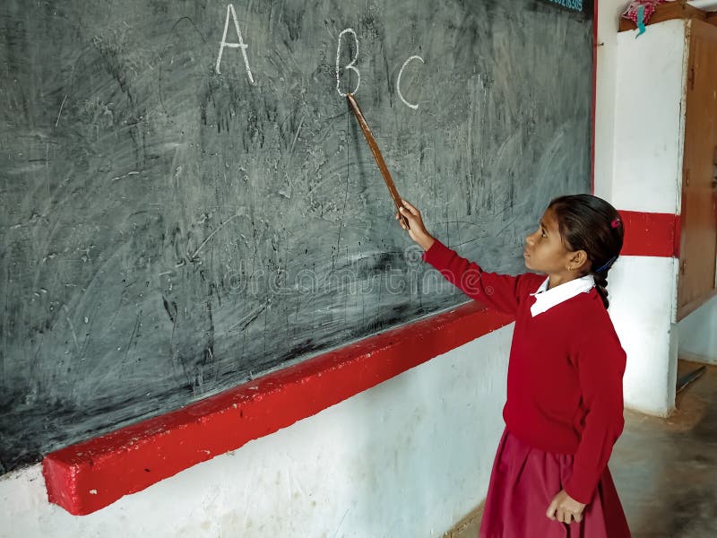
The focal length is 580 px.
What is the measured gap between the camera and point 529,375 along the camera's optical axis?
1.50 metres

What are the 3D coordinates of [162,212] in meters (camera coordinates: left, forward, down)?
(0.42, 1.24, -0.12)

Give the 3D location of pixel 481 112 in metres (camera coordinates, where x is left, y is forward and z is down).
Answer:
(-0.47, 2.23, -0.60)

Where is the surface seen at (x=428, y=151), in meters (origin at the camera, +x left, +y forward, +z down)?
(-0.24, 1.99, -0.40)

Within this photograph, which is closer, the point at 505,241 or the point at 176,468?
the point at 176,468

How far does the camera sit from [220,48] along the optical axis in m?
1.31

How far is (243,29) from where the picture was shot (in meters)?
1.35

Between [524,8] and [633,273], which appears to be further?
[633,273]

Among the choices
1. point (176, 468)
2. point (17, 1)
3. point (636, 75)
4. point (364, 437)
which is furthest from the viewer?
point (636, 75)

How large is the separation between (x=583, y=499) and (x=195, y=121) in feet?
4.09

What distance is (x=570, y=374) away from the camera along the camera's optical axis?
1435 mm

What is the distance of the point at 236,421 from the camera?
1354 millimetres

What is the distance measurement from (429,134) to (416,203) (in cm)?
25

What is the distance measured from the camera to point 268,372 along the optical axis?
1.52 meters

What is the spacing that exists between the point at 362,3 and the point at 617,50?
7.32 ft

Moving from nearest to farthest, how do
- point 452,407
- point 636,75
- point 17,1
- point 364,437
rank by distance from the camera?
point 17,1 < point 364,437 < point 452,407 < point 636,75

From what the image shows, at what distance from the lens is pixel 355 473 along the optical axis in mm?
1875

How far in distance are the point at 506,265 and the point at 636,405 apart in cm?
172

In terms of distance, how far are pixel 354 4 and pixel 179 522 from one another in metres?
1.44

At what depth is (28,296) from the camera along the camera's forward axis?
3.47ft

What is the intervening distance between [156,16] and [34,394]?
2.56 ft

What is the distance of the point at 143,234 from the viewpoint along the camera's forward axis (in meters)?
1.21
